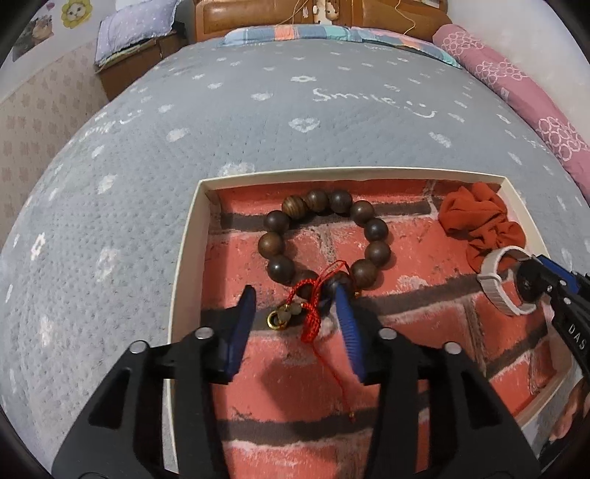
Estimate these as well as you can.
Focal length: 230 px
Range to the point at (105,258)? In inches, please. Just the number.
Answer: 6.6
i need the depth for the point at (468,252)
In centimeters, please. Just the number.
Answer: 15.8
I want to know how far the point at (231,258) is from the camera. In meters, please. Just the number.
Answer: 0.167
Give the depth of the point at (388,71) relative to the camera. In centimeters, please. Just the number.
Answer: 47.5
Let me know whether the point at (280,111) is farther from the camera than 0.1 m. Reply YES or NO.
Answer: YES
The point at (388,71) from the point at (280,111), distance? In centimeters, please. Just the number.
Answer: 42.8
